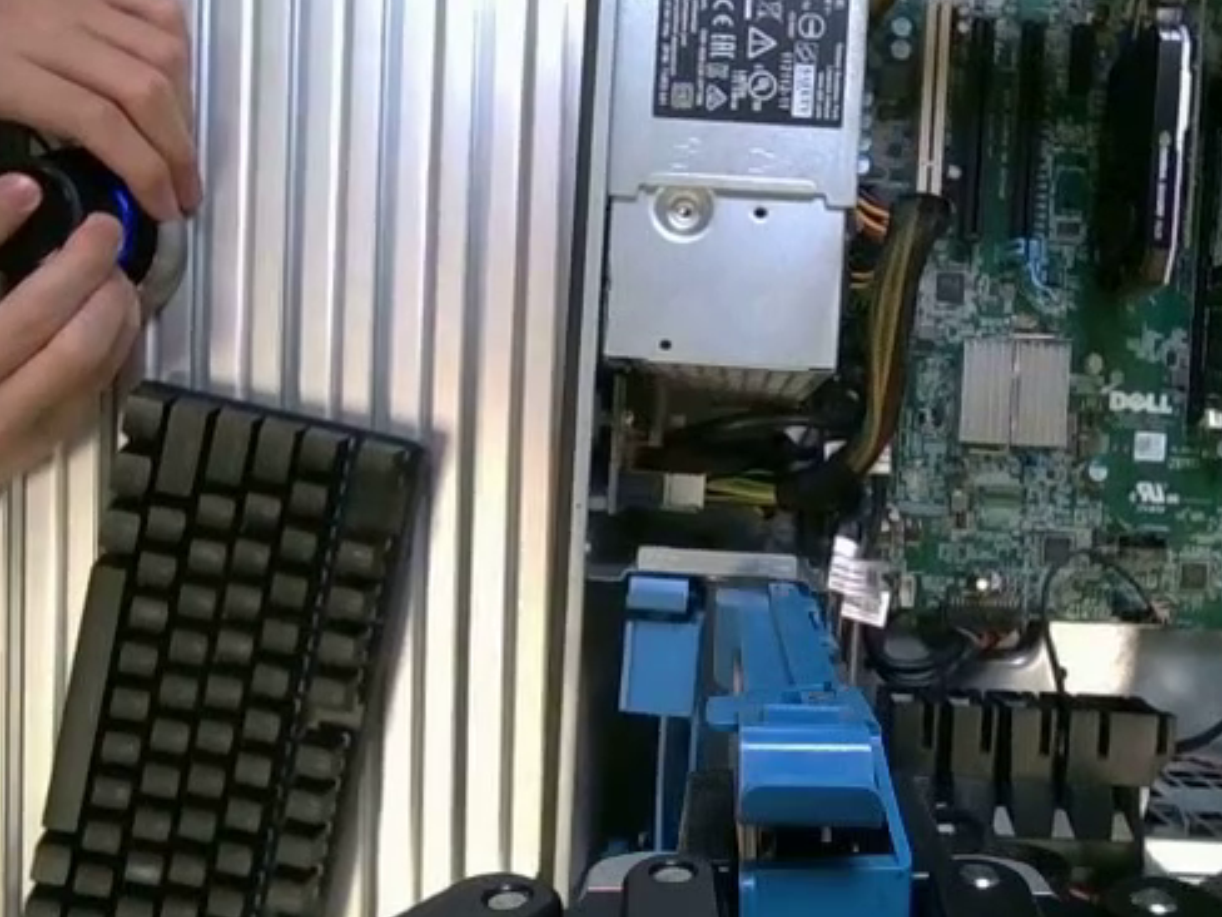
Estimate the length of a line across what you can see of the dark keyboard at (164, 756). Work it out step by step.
Physical size ≈ 12.0 cm
Endpoints: (61, 734), (345, 795)
Size in pixels = √((345 - 61)² + (795 - 734)²) = 290 px
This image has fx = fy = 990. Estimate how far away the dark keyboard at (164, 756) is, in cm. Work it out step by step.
Distance from the camera = focal length × physical size / size in pixels = 990 × 12.0 / 290 = 41.0 cm
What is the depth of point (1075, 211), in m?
0.409
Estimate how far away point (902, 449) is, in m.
0.413
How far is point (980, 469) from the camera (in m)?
0.413
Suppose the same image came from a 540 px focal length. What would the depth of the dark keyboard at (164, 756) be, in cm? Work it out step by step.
Distance from the camera = focal length × physical size / size in pixels = 540 × 12.0 / 290 = 22.3 cm
